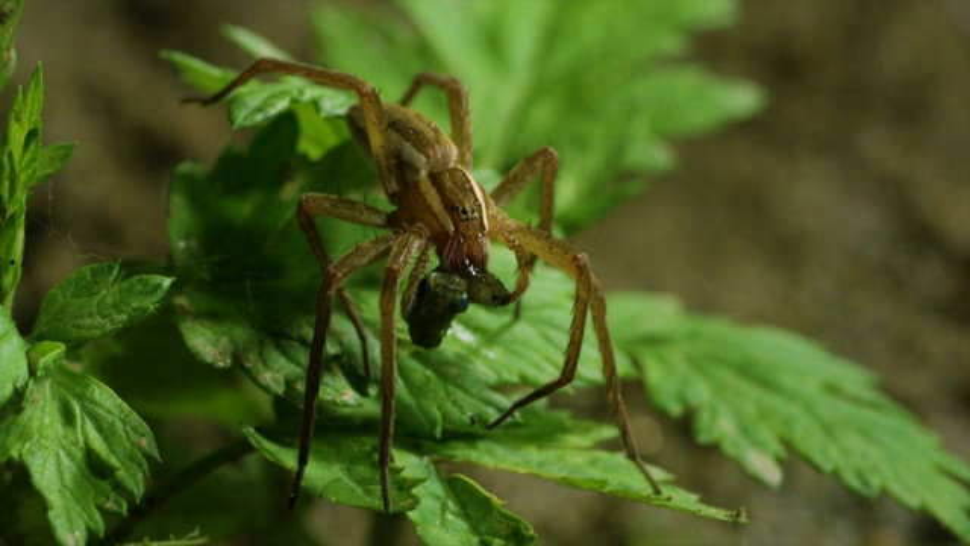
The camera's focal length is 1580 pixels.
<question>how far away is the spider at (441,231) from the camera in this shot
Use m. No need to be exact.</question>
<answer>0.09 m</answer>
